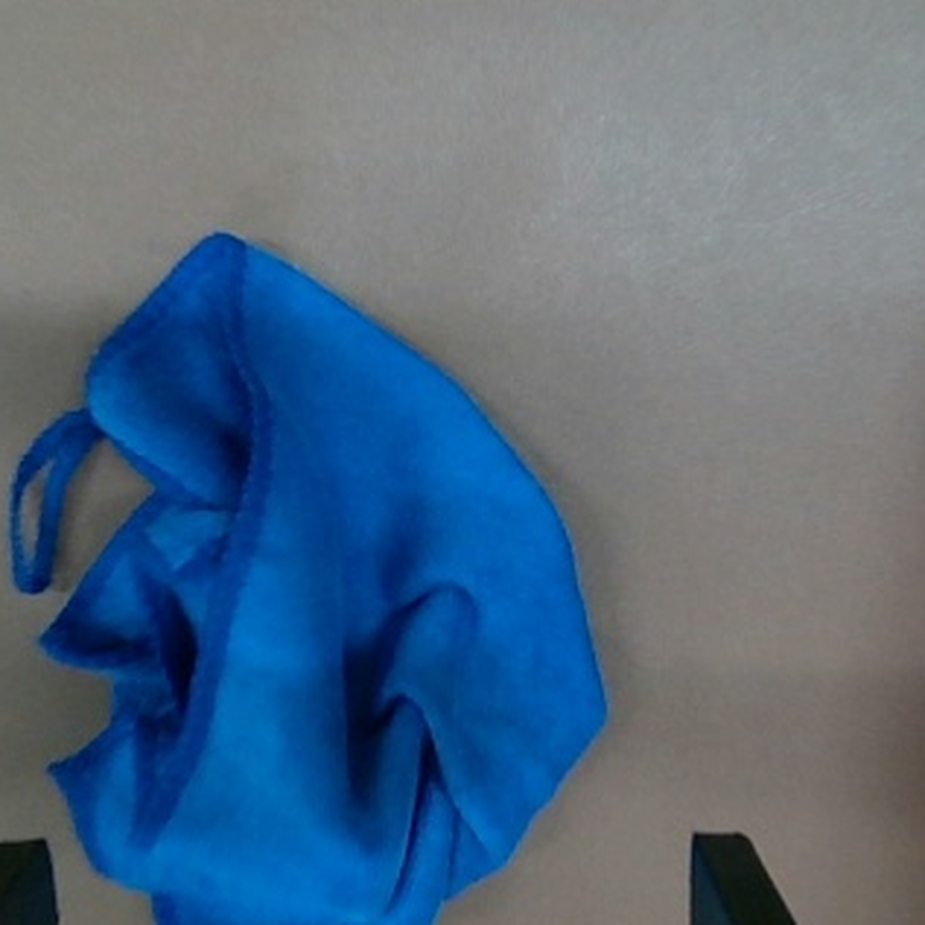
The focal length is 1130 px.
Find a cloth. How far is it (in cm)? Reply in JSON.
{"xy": [334, 622], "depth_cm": 24.8}
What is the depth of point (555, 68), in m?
0.259
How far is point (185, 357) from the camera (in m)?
0.260
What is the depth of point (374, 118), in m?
0.261
